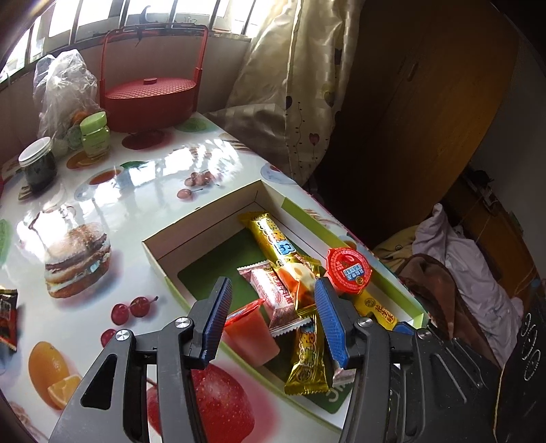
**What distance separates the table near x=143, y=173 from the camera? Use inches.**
approximately 9.6in

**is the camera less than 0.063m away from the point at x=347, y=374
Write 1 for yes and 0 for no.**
0

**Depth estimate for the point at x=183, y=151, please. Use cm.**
approximately 29.8cm

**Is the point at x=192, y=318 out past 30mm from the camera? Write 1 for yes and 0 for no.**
1

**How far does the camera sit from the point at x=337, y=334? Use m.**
approximately 0.076m

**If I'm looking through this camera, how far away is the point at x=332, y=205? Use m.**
approximately 1.026m

